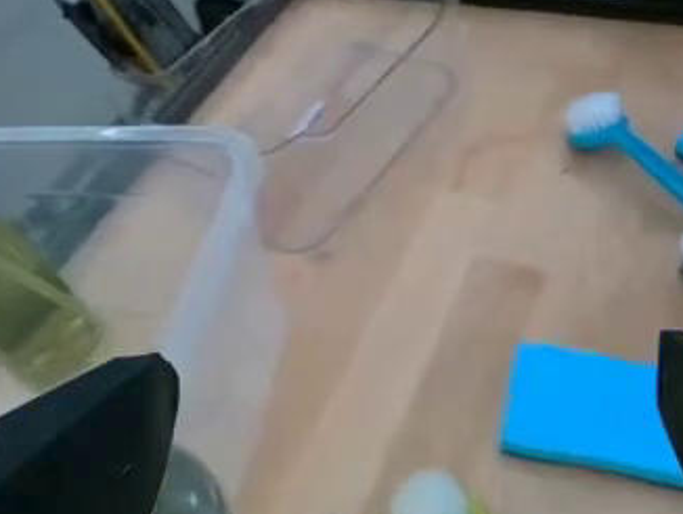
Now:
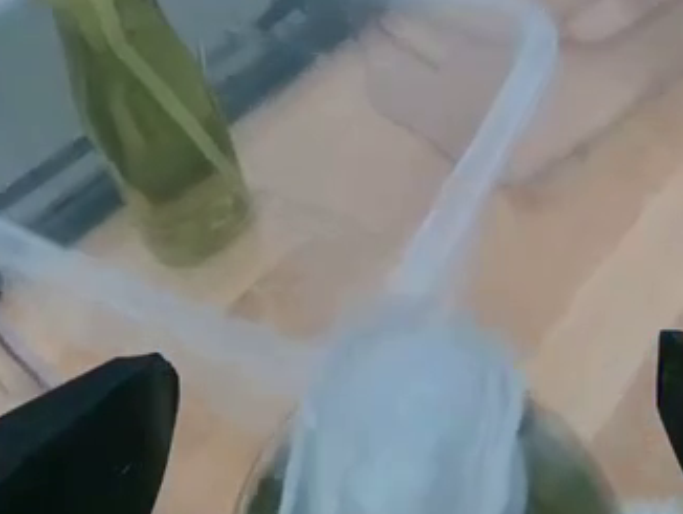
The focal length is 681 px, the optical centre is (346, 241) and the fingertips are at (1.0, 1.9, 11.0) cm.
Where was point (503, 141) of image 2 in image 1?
[228, 240]
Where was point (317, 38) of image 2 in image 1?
[108, 187]
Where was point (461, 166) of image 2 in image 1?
[198, 265]
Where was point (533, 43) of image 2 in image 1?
[241, 161]
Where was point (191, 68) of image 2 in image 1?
[11, 232]
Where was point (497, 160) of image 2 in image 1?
[226, 252]
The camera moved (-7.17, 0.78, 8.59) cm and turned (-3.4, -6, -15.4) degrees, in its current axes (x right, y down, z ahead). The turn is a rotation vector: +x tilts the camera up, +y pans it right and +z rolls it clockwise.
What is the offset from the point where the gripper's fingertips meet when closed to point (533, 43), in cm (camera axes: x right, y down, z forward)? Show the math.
Same point in image 1: (241, 161)
Lens distortion: small
Corrected for the turn = (241, 161) rotated by (3.4, 6, 15.4) degrees = (342, 105)
Parallax in x = 342 - 533 = -191 px
Pixels from centre = 342 - 346 = -4 px
Depth = (focal length * move right - pixels from centre * move ahead) / parallax = (681 * (-7.17) - (-4) * 8.59) / (-191) = (-4882.77 - (-34.36)) / (-191) = -4848.41 / (-191) = 25.4 cm
Right of the camera = (x - centre x) * depth / focal length = (533 - 346) * 25.4 / 681 = 7.0 cm
Down from the camera = (y - centre y) * depth / focal length = (43 - 241) * 25.4 / 681 = -7.4 cm
Offset = (right, down, depth) - fingertips = (7.0, -7.4, 25.4) - (1.0, 1.9, 11.0) = (6.0, -9.3, 14.4) cm
Is that point where the fingertips would close? no
